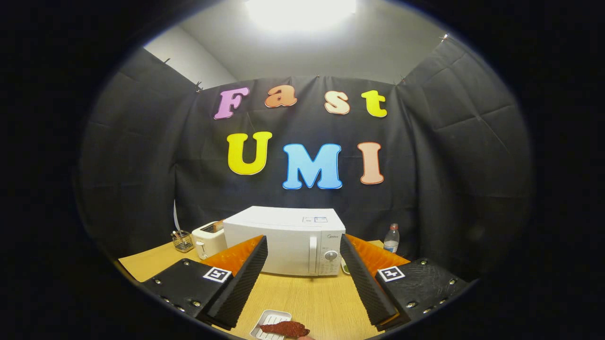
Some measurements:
Q: Quick one: depth of the microwave at x=285, y=240?
A: 24.5 cm
B: 14.2 cm
C: 42.0 cm
D: 8.3 cm
A: C
Q: I need to know: is the knob at x=331, y=255 nearer the camera than the spot at pixel x=363, y=70 is?
A: Yes
B: No
A: A
Q: At what distance from the camera does the white toaster at x=208, y=240 appear?
A: 28.4 cm
B: 43.4 cm
A: B
Q: farther from camera: the spot at pixel x=231, y=176 or the small plastic bottle at x=391, y=238?
A: the spot at pixel x=231, y=176
B: the small plastic bottle at x=391, y=238
A: A
Q: I need to know which is nearer the camera, the spot at pixel x=305, y=133 or the upright handle at x=312, y=255.
A: the spot at pixel x=305, y=133
B: the upright handle at x=312, y=255
A: B
Q: What's the z-distance of the spot at pixel x=438, y=179 from the camera?
A: 22.9 cm
B: 38.4 cm
C: 64.5 cm
D: 13.6 cm
A: C
